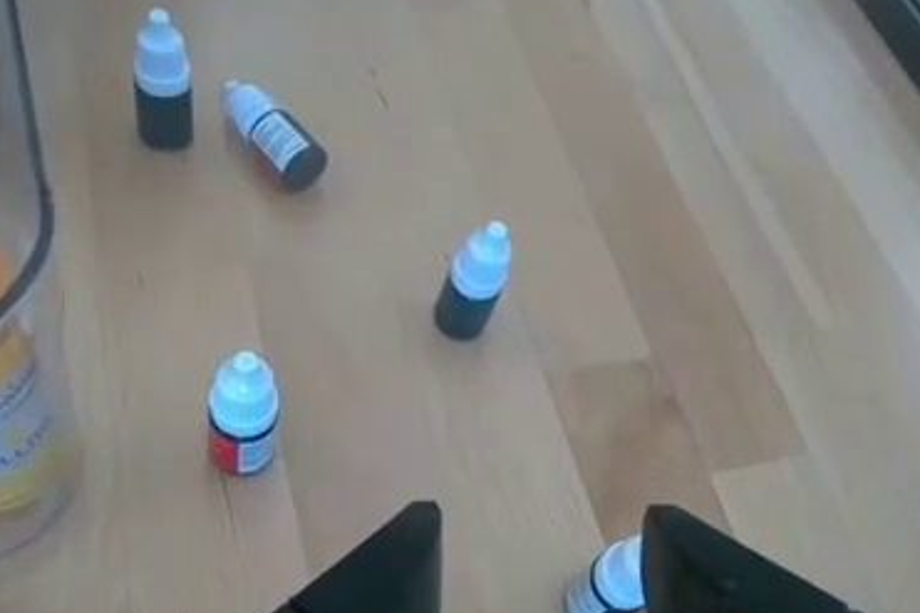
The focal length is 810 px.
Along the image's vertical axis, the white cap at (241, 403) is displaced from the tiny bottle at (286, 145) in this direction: down.
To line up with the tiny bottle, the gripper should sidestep left.
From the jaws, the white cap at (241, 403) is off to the left as seen in the photo.
